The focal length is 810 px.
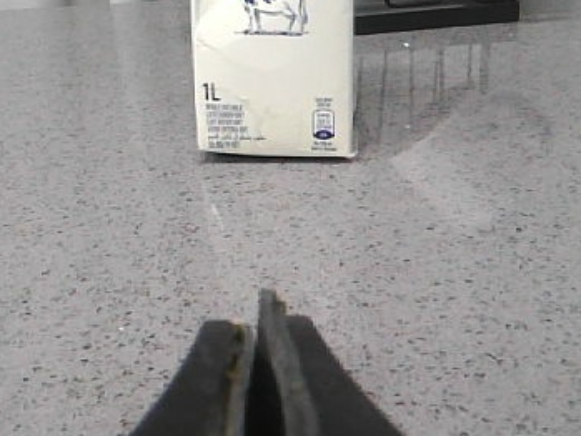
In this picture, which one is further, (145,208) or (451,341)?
(145,208)

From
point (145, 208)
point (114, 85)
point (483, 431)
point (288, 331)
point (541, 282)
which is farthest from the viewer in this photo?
point (114, 85)

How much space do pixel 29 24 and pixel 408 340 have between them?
0.53 m

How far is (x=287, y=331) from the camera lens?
0.11 m

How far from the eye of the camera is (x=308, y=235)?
1.058 ft

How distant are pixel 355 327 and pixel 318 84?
13.8cm

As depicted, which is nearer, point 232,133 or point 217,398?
point 217,398

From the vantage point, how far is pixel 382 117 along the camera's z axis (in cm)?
43.7

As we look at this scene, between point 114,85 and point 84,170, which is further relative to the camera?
point 114,85

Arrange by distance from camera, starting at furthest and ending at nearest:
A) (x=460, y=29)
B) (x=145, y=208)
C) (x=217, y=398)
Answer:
(x=460, y=29) > (x=145, y=208) > (x=217, y=398)

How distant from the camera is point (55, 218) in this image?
0.35 m

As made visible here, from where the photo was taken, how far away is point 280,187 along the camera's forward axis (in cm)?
36.4

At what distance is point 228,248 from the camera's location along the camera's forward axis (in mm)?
316

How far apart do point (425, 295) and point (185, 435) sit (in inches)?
8.11

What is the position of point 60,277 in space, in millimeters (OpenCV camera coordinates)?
(-86, 22, 302)

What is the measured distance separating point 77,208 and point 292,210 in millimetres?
95

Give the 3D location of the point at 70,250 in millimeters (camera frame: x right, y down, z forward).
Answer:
(-87, 13, 320)

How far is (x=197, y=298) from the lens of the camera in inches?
11.25

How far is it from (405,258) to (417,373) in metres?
0.07

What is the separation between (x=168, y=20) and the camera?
0.66m

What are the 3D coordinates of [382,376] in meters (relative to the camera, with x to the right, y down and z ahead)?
(0.027, 0.047, 0.244)

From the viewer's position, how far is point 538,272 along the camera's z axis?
11.47 inches

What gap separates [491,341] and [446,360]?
17 millimetres
